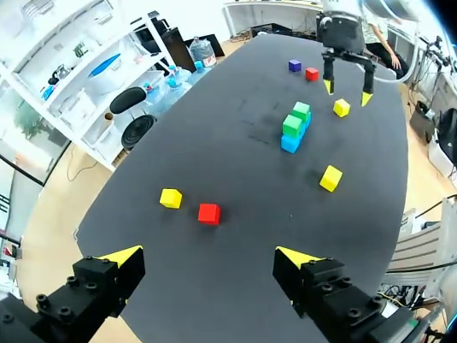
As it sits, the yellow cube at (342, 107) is 3.2 cm tall.
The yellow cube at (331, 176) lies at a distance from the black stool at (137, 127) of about 126.9 cm.
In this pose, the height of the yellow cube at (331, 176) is 3.1 cm.
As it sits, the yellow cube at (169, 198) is 3.0 cm tall.
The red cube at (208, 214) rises 3.0 cm from the tabletop.
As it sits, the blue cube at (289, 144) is 3.1 cm tall.
